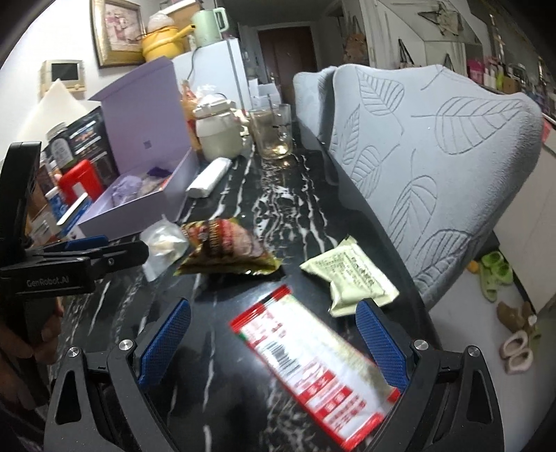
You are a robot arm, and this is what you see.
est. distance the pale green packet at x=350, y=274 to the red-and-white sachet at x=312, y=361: 8.3 centimeters
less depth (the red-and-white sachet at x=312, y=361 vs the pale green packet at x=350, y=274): the red-and-white sachet
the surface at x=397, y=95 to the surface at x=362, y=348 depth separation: 11.7 centimeters
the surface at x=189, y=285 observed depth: 21.1 centimeters
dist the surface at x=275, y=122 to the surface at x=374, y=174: 20.6 centimeters
